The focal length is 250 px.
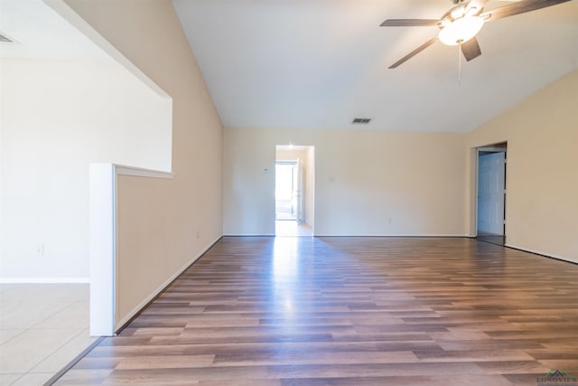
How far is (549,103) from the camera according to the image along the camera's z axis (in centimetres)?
400

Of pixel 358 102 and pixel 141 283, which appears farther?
pixel 358 102

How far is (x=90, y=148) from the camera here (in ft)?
9.18

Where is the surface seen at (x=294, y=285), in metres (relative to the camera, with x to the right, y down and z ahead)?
(0.06, 1.01, 2.69)

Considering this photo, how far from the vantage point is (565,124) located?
3795 mm

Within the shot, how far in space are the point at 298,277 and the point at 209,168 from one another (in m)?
2.52

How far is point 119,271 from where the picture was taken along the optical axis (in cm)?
182

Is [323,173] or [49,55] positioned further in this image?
[323,173]

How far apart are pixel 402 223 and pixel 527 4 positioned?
448 cm

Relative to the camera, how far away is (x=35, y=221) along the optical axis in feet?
8.86

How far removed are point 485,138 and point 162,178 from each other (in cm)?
624

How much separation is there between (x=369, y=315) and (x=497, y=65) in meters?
4.14

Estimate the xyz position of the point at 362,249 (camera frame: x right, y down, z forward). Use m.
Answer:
(1.31, 1.01, 4.36)

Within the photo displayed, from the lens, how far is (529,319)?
2.01 m

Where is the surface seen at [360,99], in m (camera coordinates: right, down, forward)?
(1.32, -1.71, 4.50)

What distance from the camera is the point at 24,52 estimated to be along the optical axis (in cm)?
255

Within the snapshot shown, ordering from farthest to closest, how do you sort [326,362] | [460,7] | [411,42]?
[411,42] → [460,7] → [326,362]

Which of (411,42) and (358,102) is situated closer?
(411,42)

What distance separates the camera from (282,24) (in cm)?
297

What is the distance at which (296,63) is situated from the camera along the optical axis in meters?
3.57

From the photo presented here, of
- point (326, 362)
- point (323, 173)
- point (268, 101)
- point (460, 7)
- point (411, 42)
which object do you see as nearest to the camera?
point (326, 362)

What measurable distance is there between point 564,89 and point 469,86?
4.23 ft

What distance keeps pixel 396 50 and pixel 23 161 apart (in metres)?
4.69
